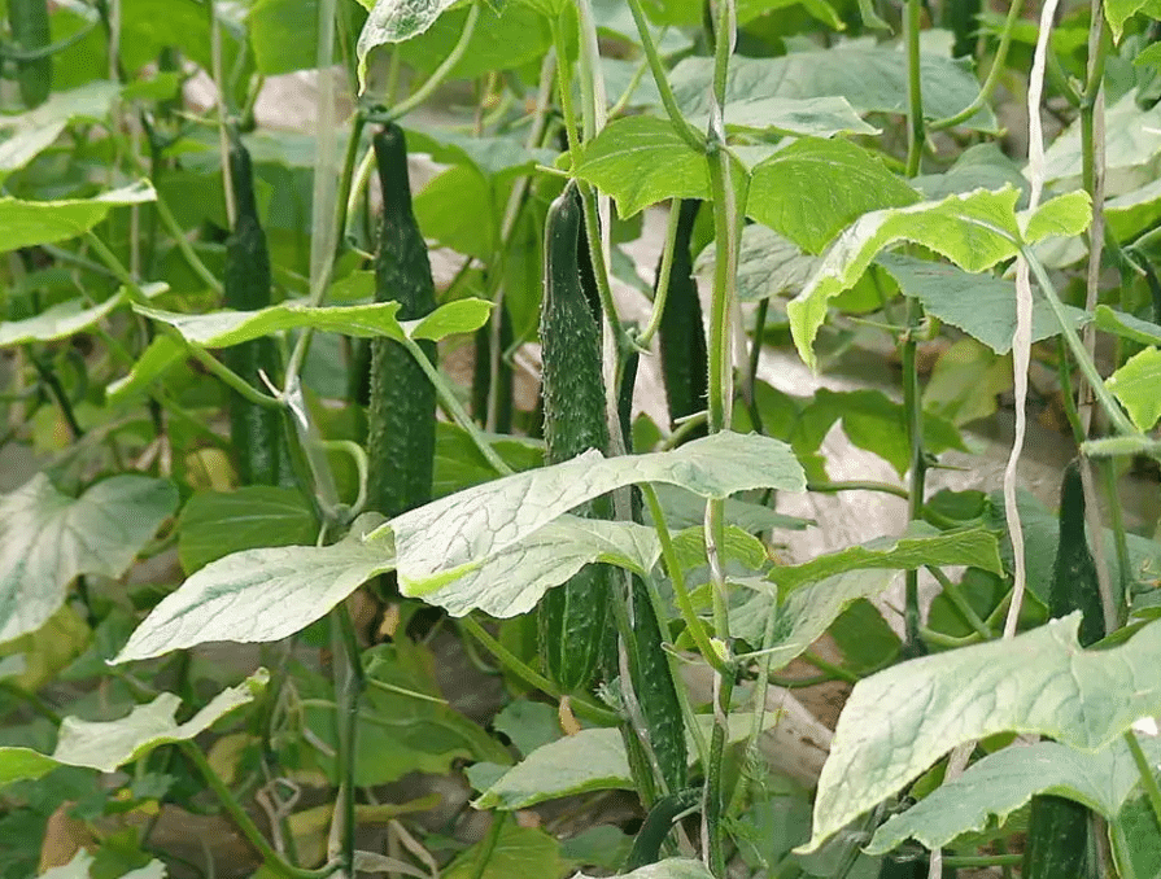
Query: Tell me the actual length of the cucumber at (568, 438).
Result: 30 centimeters
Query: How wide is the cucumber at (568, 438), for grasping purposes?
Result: 4 centimeters
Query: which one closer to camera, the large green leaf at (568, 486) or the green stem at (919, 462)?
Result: The large green leaf
